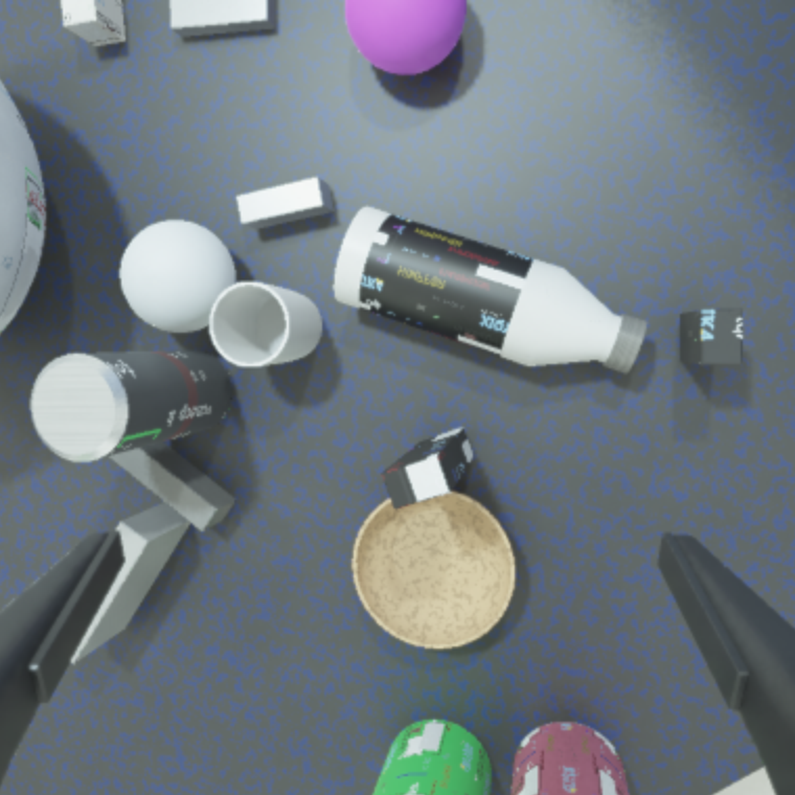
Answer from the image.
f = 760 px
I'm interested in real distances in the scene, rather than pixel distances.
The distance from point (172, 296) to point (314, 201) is 9.9 cm.
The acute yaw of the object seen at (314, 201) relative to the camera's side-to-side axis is 10°.
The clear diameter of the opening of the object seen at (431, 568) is 9.1 cm.
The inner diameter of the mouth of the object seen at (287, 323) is 4.3 cm.
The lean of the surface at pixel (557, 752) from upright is 0°.
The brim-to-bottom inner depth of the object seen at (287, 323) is 6.2 cm.
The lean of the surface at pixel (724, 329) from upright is 90°.
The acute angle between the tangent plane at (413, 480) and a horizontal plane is 0°.
